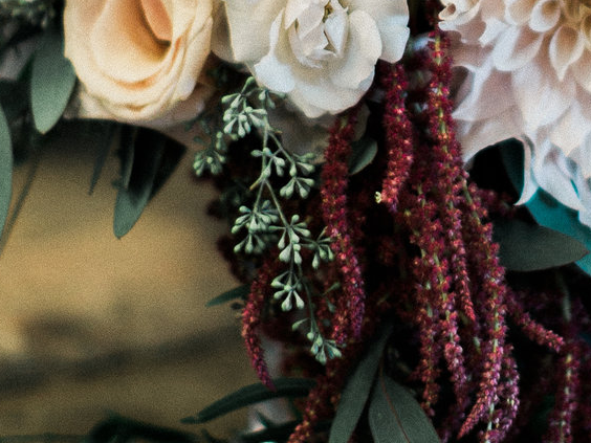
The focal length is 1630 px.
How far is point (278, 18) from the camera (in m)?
0.53
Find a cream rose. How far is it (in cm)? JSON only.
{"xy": [139, 5], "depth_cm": 59.1}
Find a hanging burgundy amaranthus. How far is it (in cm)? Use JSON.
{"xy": [489, 348], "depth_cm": 52.3}
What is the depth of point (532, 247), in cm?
54.9
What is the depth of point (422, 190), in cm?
53.5
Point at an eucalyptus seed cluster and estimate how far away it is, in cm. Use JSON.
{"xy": [269, 203], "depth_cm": 55.7}
